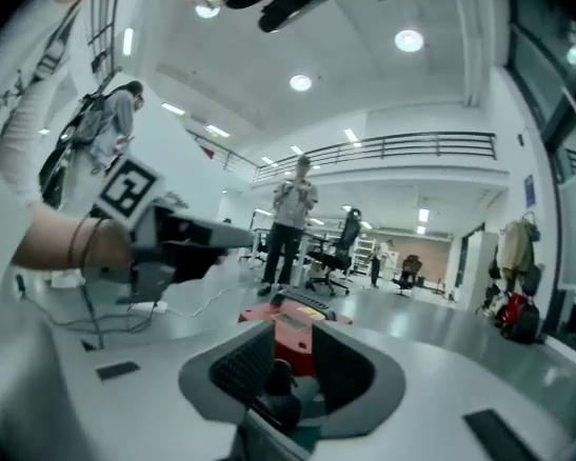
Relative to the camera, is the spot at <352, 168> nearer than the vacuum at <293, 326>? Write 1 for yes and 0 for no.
0
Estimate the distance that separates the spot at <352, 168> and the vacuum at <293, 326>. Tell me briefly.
About 13.9 ft.
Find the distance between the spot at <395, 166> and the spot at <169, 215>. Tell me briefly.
roughly 13.3 ft
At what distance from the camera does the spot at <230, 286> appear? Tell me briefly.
It's 5.3 ft away.
